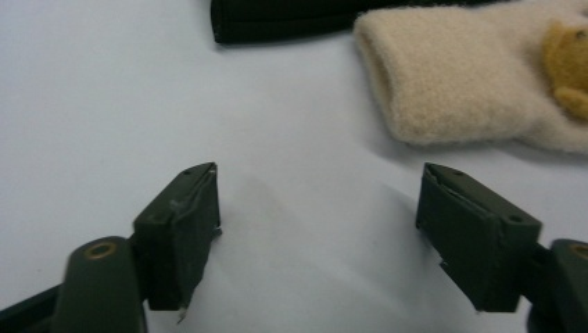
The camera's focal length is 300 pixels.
Input: Estimate the distance from the camera to the black glove at pixel (278,21).
Options: 14.4 cm | 6.7 cm | 31.0 cm | 66.6 cm
Output: 14.4 cm
Input: How far is the black glove at pixel (278,21) located from the spot at pixel (119,147)?
Options: 9.1 cm | 5.9 cm
Output: 9.1 cm
Input: From this vantage point, how far off is the spot at pixel (136,260)?
Options: 6.1 cm | 2.9 cm | 1.3 cm
Output: 6.1 cm
Input: Depth reading at the spot at pixel (171,210)?
Options: 2.9 cm | 6.4 cm
Output: 6.4 cm
